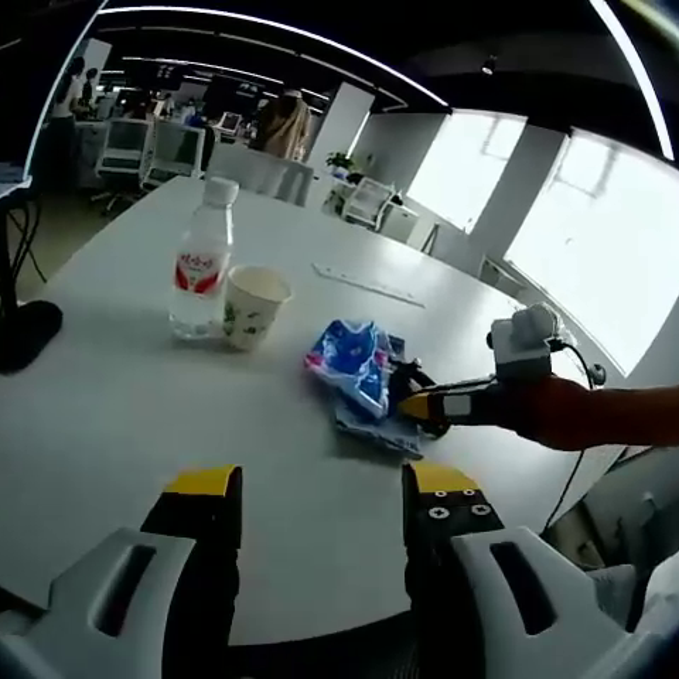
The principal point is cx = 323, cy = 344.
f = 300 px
Q1. Determine the 3D coordinates of the white paper cup in the camera frame, defined as x right, y down, z forward, and express them in inches.
A1. (-2.8, -1.2, 11.6)

Q2. Please state where the blue plastic packet is relative to the camera as three numbers (x, y, z) in inches, using axes x right, y down, z forward.
A2. (1.4, 1.0, 14.2)

